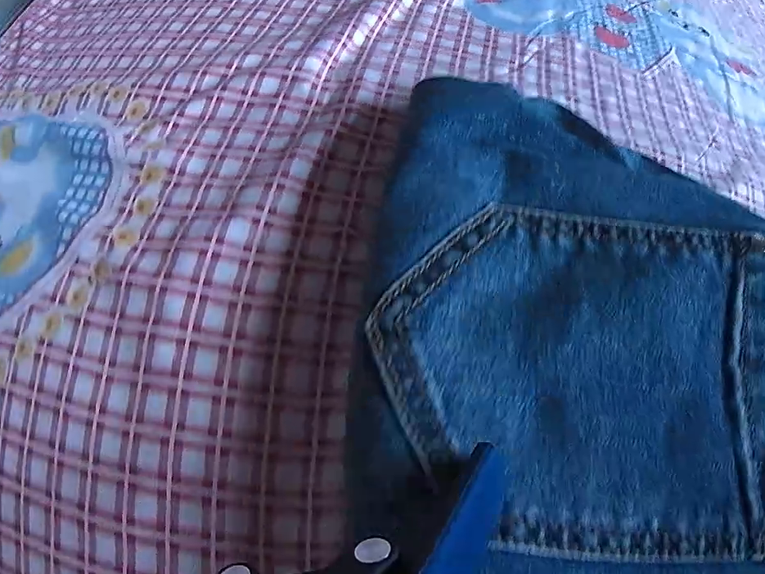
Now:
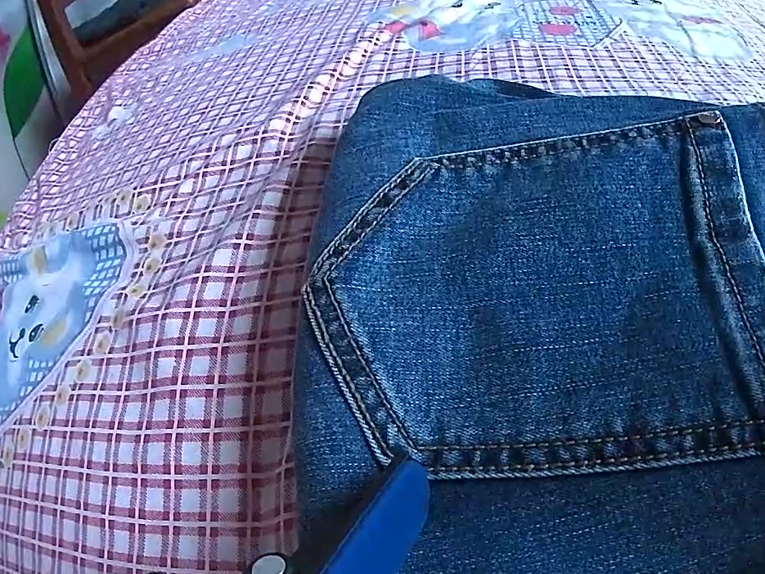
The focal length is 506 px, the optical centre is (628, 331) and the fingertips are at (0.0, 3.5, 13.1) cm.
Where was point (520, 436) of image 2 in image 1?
[578, 522]
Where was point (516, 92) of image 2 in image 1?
[579, 131]
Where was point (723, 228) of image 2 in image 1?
[751, 358]
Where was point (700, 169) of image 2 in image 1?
[745, 295]
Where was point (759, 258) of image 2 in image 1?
out of view
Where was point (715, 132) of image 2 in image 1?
[762, 260]
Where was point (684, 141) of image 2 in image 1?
[736, 262]
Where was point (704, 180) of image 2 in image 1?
[746, 307]
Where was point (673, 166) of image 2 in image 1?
[724, 286]
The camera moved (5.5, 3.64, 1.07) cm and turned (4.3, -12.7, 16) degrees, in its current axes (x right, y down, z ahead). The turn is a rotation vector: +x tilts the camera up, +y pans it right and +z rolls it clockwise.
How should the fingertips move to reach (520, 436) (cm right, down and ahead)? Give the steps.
Match in image 1: (578, 522)
Lens distortion: small
Without the rotation = (578, 522) rotated by (-4.3, 12.7, -16) degrees = (752, 560)
Parallax in x = 752 − 520 = 232 px
Pixels from centre = 752 − 628 = 124 px
Depth = (focal length × move right − pixels from centre × move ahead) / parallax = (506 × 5.5 − 124 × 1.07) / 232 = (2783 − 132.68) / 232 = 2650.32 / 232 = 11.4 cm
Right of the camera ≈ -2.5 cm
Down from the camera ≈ 2.5 cm
From the fingertips = (right, down, depth) − fingertips = (-2.5, 2.5, 11.4) − (0.0, 3.5, 13.1) = (-2.5, -1.0, -1.7) cm
Between the fingers? maybe
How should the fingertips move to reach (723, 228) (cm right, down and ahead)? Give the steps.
Match in image 1: (751, 358)
Lens distortion: small
Without the rotation = (751, 358) rotated by (-4.3, 12.7, -16) degrees = (887, 345)
Parallax in x = 887 − 723 = 164 px
Pixels from centre = 887 − 628 = 259 px
Depth = (focal length × move right − pixels from centre × move ahead) / parallax = (506 × 5.5 − 259 × 1.07) / 164 = (2783 − 277.13) / 164 = 2505.87 / 164 = 15.3 cm
Right of the camera = (x − centre x) × depth / focal length = (723 − 628) × 15.3 / 506 = 2.9 cm
Down from the camera = (y − centre y) × depth / focal length = (228 − 331) × 15.3 / 506 = -3.1 cm
From the fingertips = (right, down, depth) − fingertips = (2.9, -3.1, 15.3) − (0.0, 3.5, 13.1) = (2.9, -6.6, 2.2) cm
Between the fingers? no
